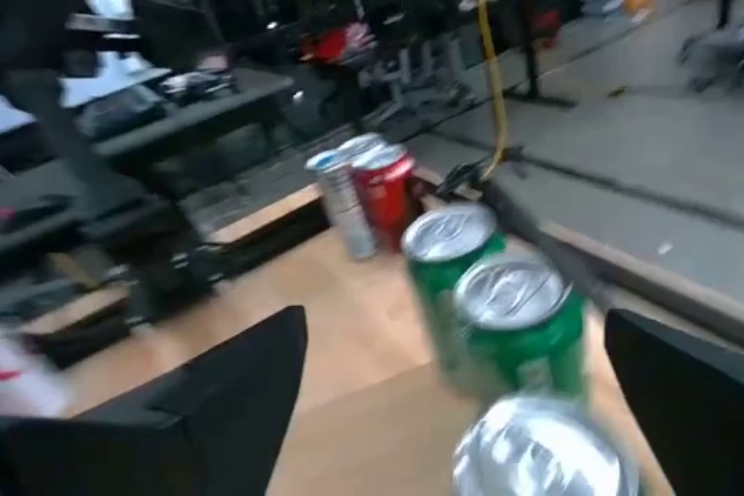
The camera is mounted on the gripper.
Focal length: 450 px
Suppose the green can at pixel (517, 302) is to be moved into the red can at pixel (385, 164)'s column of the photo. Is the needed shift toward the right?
no
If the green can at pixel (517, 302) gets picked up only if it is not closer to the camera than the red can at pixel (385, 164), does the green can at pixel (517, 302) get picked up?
no
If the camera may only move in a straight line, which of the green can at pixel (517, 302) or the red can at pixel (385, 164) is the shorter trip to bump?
the green can
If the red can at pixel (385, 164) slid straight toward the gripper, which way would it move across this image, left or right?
right
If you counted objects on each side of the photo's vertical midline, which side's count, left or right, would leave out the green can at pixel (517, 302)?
left
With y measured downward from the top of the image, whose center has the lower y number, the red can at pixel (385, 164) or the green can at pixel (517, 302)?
the red can
